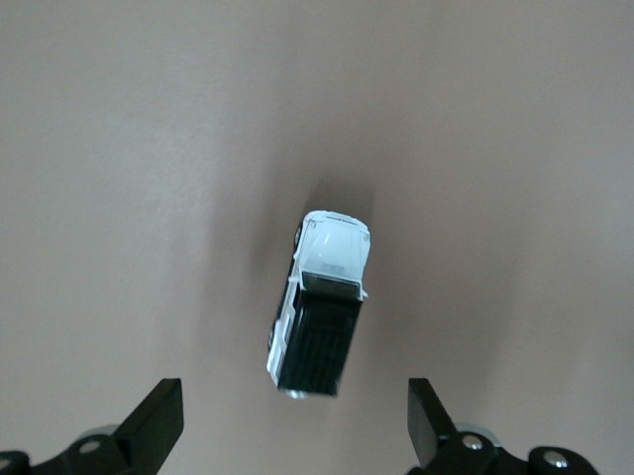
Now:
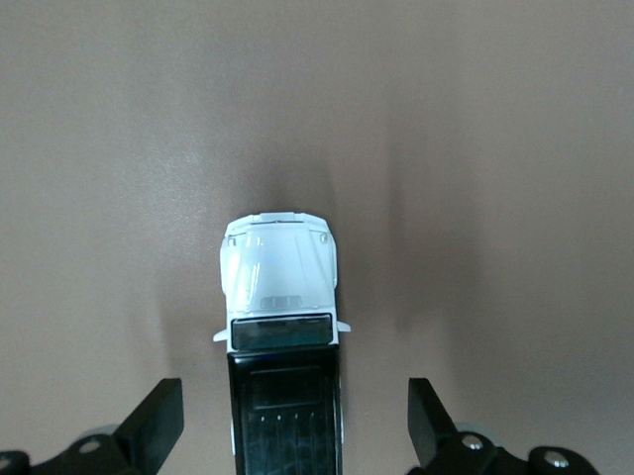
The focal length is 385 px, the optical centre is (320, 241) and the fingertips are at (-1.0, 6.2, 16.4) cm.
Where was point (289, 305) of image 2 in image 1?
[337, 272]
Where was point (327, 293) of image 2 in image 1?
[359, 270]
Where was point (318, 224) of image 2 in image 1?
[364, 228]
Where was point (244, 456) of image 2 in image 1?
[289, 350]
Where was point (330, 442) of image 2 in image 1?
[341, 356]
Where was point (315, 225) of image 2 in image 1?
[363, 228]
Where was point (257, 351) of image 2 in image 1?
[315, 293]
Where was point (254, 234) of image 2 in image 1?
[327, 223]
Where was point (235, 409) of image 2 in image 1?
[294, 322]
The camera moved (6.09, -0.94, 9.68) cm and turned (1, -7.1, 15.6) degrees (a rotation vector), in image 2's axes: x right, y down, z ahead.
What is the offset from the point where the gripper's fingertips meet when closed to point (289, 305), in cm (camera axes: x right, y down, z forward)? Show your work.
Match in image 1: (337, 272)
Lens distortion: small
Corrected for the turn = (337, 272) rotated by (-1, 7.1, -15.6) degrees = (394, 267)
Disparity in x = 394 - 289 = 105 px
Pixels from centre = 394 - 320 = 74 px
Depth = (focal length * move right - pixels from centre * move ahead) / disparity = (385 * 6.09 - 74 * 9.68) / 105 = (2344.65 - 716.32) / 105 = 1628.33 / 105 = 15.5 cm
Right of the camera = (x - centre x) * depth / focal length = (289 - 320) * 15.5 / 385 = -1.2 cm
Down from the camera = (y - centre y) * depth / focal length = (305 - 241) * 15.5 / 385 = 2.6 cm
From the fingertips = (right, down, depth) - fingertips = (-1.2, 2.6, 15.5) - (-1.0, 6.2, 16.4) = (-0.2, -3.6, -0.9) cm
Is that point where the fingertips would close? no
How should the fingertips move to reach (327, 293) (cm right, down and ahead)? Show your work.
Match in image 1: (359, 270)
Lens distortion: small
Corrected for the turn = (359, 270) rotated by (-1, 7.1, -15.6) degrees = (415, 259)
Disparity in x = 415 - 327 = 88 px
Pixels from centre = 415 - 320 = 95 px
Depth = (focal length * move right - pixels from centre * move ahead) / disparity = (385 * 6.09 - 95 * 9.68) / 88 = (2344.65 - 919.6) / 88 = 1425.05 / 88 = 16.2 cm
Right of the camera = (x - centre x) * depth / focal length = (327 - 320) * 16.2 / 385 = 0.3 cm
Down from the camera = (y - centre y) * depth / focal length = (293 - 241) * 16.2 / 385 = 2.2 cm
From the fingertips = (right, down, depth) - fingertips = (0.3, 2.2, 16.2) - (-1.0, 6.2, 16.4) = (1.3, -4.0, -0.2) cm
Is that point where the fingertips would close? no
